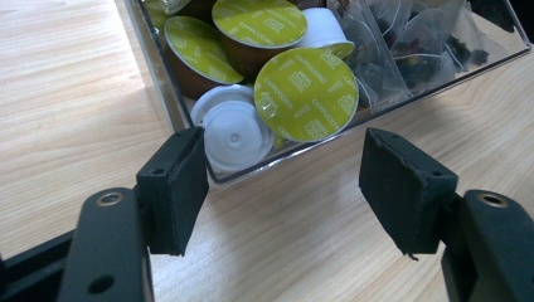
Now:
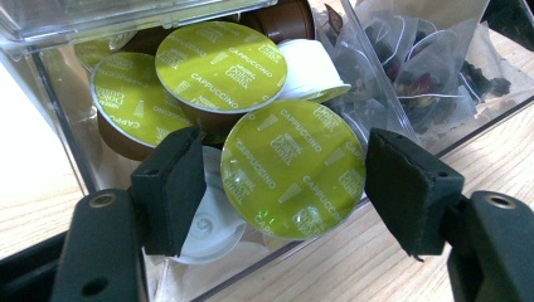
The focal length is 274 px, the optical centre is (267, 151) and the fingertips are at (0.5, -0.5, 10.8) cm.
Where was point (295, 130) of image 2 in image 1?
[307, 68]
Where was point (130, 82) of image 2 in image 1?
[189, 34]
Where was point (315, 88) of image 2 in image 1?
[326, 43]
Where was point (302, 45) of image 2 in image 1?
[317, 11]
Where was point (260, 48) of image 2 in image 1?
[286, 9]
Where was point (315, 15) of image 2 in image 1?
out of view
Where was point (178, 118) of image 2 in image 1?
[223, 63]
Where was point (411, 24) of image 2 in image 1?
[406, 2]
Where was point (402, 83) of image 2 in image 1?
[397, 49]
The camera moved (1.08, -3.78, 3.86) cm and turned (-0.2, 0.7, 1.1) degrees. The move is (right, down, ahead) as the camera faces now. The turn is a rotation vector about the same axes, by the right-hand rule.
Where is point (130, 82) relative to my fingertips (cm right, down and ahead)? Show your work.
In image 1: (189, 34)
Lens distortion: small
With the camera's turn undone = (189, 34) rotated by (0.2, -0.7, -1.1) degrees = (183, 34)
Shift in x = 183 − 130 = 53 px
Pixels from centre = 183 − 267 = -84 px
Depth = (focal length × move right − pixels from centre × move ahead) / shift = (274 × 1.08 − (-84) × 3.86) / 53 = (295.92 − (-324.24)) / 53 = 620.16 / 53 = 11.7 cm
Right of the camera = (x − centre x) × depth / focal length = (130 − 267) × 11.7 / 274 = -5.8 cm
Down from the camera = (y − centre y) × depth / focal length = (82 − 151) × 11.7 / 274 = -2.9 cm
Offset = (right, down, depth) − fingertips = (-5.8, -2.9, 11.7) − (0.5, -0.5, 10.8) = (-6.3, -2.4, 0.9) cm
Between the fingers? no
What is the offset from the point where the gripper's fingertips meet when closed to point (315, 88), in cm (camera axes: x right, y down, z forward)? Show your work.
In image 1: (326, 43)
Lens distortion: small
With the camera's turn undone = (326, 43) rotated by (0.2, -0.7, -1.1) degrees = (320, 41)
Shift in y = 41 − 88 = -47 px
Pixels from centre = 41 − 151 = -110 px
Depth = (focal length × move down − pixels from centre × move ahead) / shift = (274 × (-3.78) − (-110) × 3.86) / (-47) = (-1035.72 − (-424.6)) / (-47) = -611.12 / (-47) = 13.0 cm
Right of the camera = (x − centre x) × depth / focal length = (315 − 267) × 13.0 / 274 = 2.3 cm
Down from the camera = (y − centre y) × depth / focal length = (88 − 151) × 13.0 / 274 = -3.0 cm
Offset = (right, down, depth) − fingertips = (2.3, -3.0, 13.0) − (0.5, -0.5, 10.8) = (1.8, -2.5, 2.2) cm
Between the fingers? no
